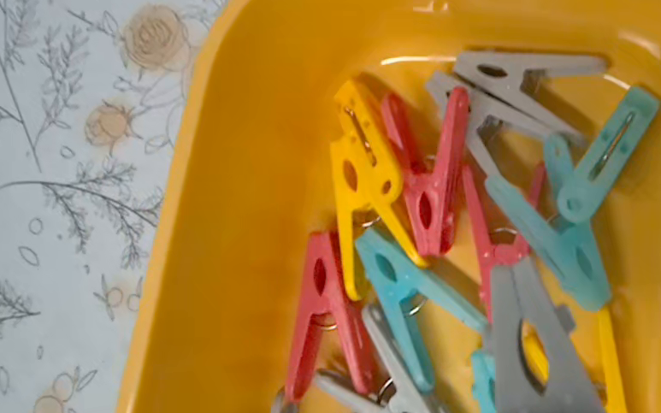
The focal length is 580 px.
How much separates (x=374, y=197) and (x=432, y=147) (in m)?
0.029

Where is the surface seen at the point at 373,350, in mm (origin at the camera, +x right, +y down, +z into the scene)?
(18, 48, 220)

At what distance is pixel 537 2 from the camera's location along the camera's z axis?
0.179 metres

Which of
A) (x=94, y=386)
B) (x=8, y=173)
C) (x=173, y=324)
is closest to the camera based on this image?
(x=173, y=324)

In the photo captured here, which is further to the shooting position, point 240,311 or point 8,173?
point 8,173

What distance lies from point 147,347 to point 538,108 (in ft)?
0.459

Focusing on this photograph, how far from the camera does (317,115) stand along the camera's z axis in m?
0.235

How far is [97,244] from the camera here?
0.282m

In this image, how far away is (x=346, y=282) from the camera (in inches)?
8.66

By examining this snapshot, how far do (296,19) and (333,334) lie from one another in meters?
0.108

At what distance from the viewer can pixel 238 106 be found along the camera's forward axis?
202mm

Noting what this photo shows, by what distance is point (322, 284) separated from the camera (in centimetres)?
22.9

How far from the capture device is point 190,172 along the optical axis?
191mm

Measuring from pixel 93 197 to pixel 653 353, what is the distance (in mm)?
234

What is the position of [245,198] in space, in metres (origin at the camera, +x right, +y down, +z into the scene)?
(-0.025, -0.003, 0.212)

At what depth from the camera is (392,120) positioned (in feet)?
0.696

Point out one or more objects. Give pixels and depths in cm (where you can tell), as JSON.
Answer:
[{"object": "storage box", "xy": [235, 126], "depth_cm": 20.3}, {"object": "grey clothespin", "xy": [546, 364]}]

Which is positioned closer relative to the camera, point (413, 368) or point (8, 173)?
point (413, 368)
